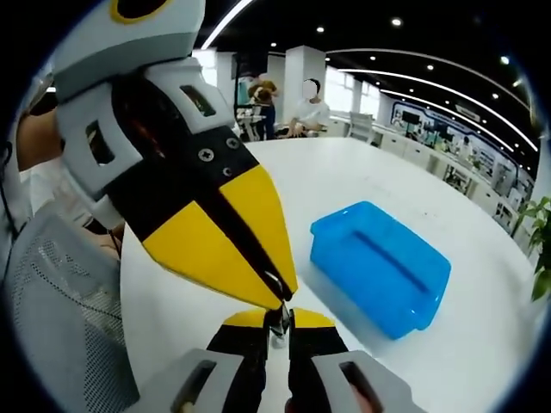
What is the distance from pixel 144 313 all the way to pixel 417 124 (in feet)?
17.41

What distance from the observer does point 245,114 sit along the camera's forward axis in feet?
6.44

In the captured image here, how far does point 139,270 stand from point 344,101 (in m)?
5.80

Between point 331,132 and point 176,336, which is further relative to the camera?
point 331,132

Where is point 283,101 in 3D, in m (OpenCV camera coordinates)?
(0.119, -2.613, 3.468)

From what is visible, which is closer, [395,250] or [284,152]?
[395,250]

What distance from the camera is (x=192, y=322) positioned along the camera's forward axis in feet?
0.50

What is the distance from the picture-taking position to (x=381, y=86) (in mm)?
4053

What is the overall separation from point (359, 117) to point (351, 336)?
10.022 feet

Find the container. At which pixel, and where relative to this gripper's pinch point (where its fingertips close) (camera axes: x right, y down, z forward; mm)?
(379,268), offset (136, 7, 94)

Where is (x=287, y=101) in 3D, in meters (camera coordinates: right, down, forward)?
(0.192, -2.560, 3.396)

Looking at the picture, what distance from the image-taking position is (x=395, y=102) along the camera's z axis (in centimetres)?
420.1

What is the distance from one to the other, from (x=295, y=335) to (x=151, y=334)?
0.558 ft

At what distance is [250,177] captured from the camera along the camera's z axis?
6.4cm

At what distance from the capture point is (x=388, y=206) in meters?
0.36

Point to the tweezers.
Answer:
[285, 316]

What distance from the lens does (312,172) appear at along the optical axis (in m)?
0.48

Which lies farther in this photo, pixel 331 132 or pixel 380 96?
pixel 380 96

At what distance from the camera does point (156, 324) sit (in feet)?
0.46
